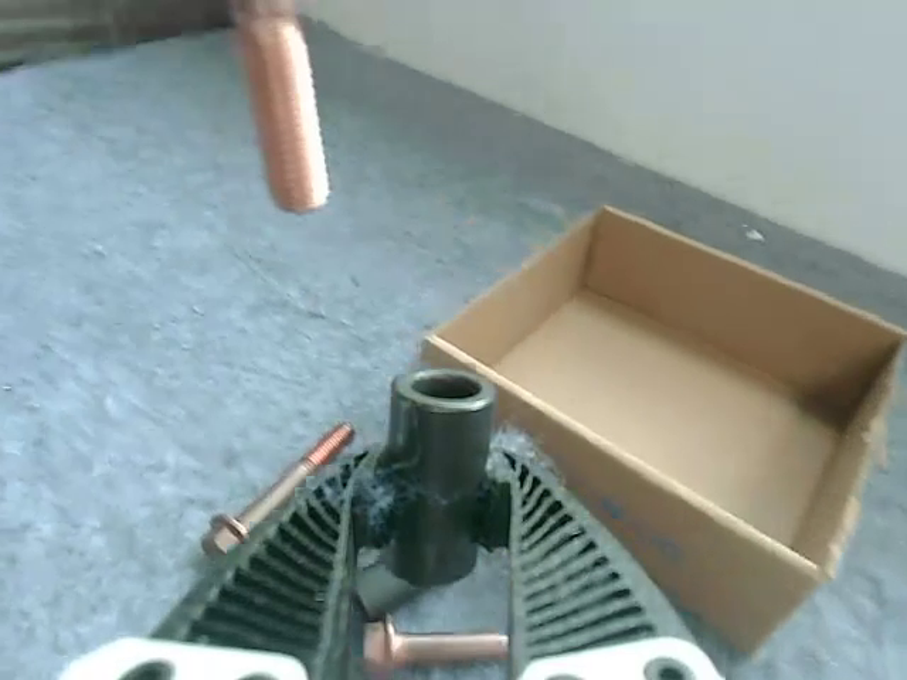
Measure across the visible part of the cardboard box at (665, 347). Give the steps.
Actual span ~ 17.5 cm
Edges: (557, 243), (852, 528)
Span in the image = sqrt((852 - 557)**2 + (528 - 243)**2) = 410 px
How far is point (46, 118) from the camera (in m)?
0.48
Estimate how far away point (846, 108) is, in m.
0.39
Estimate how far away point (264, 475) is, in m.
0.26
